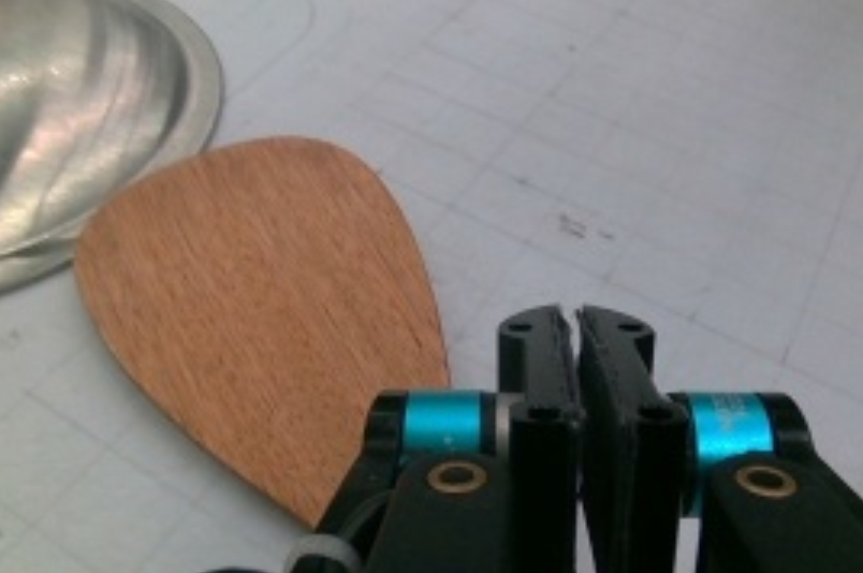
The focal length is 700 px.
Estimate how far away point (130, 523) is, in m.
0.14
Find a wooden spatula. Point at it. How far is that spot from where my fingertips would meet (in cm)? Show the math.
Where the fingertips would meet: at (562, 381), depth: about 11.4 cm
Wooden spatula: at (252, 281), depth: about 16.4 cm
Forward = object depth - fingertip depth = 16.4 - 11.4 = 5.0 cm
Right of the fingertips: about -6.8 cm
Down from the fingertips: about -2.0 cm
Straight-line distance = sqrt(forward^2 + right^2 + down^2) = sqrt(5.0^2 + (-6.8)^2 + (-2.0)^2) = 8.7 cm
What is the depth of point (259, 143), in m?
0.19
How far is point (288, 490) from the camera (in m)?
0.14
